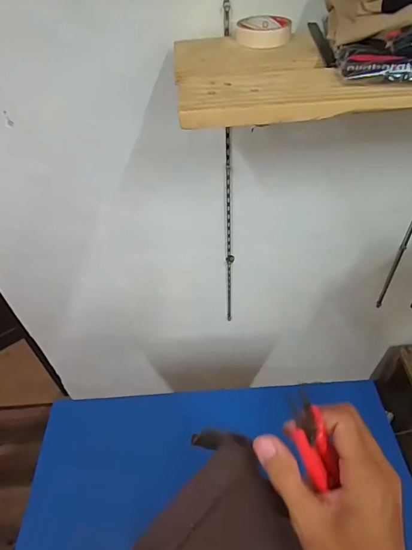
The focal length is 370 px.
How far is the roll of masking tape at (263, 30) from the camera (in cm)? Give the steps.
Endpoints: (235, 31), (291, 31)
Real size ≈ 9.1 cm
Apparent size = 291 − 235 = 56 px
Depth = focal length × real size ÷ apparent size = 370 × 9.1 ÷ 56 = 60.1 cm
